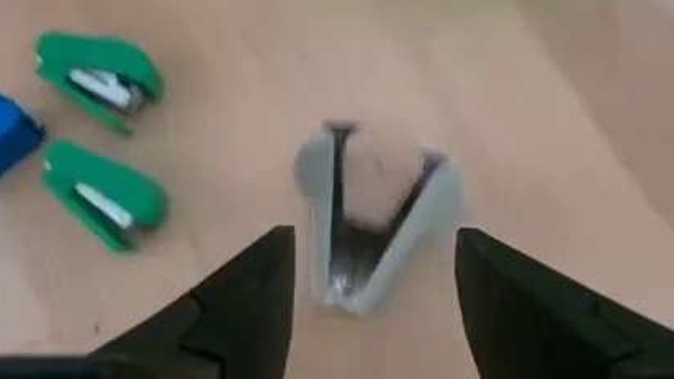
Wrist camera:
Prompt: Give the end-effector-frame move to the grey stapler remover at (359, 265), all three parts. I need it in m. Tell me briefly.
Response: Roughly 0.002 m left, 0.032 m down and 0.049 m forward.

